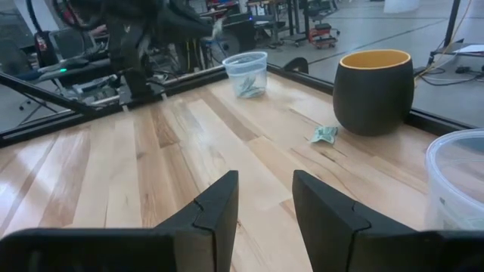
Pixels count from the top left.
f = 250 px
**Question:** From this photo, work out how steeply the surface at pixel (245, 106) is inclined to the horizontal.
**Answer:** 0 deg

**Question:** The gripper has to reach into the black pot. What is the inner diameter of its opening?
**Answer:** 8 cm

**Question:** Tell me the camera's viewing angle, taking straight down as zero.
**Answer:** 60 deg

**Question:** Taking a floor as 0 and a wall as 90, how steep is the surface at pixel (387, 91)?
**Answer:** 84 deg

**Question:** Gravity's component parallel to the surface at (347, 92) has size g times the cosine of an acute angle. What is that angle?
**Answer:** 5 deg

